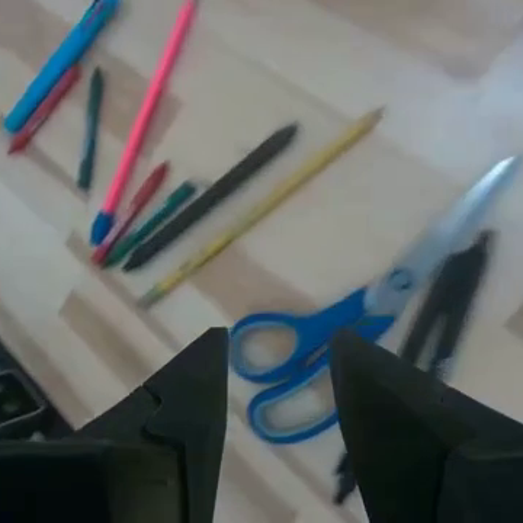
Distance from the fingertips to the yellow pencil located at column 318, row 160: 17.9 cm.
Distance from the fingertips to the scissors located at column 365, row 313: 15.2 cm.
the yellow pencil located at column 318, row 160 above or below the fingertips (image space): Above.
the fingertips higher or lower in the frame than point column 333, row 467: Higher.
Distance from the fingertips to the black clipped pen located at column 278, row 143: 19.1 cm.
